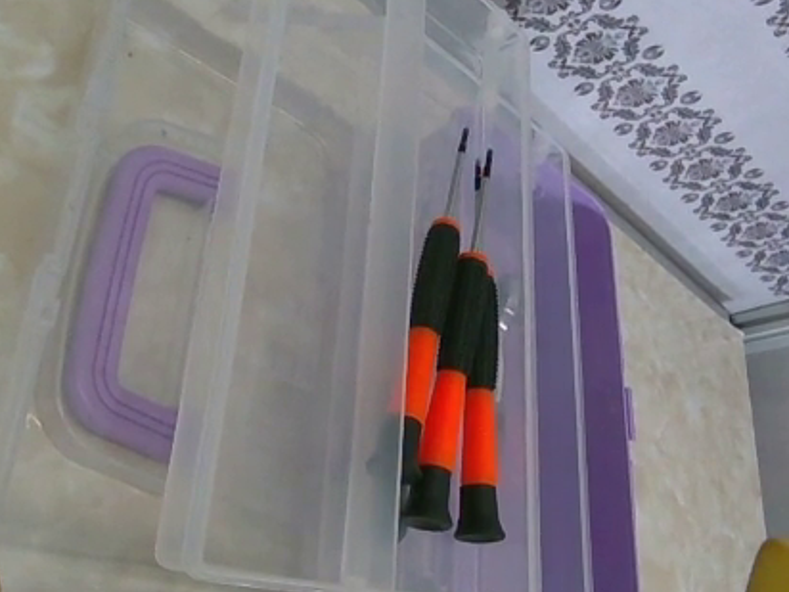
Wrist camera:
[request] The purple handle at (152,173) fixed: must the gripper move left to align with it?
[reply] Yes
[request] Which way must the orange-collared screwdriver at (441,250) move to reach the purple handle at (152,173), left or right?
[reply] Left
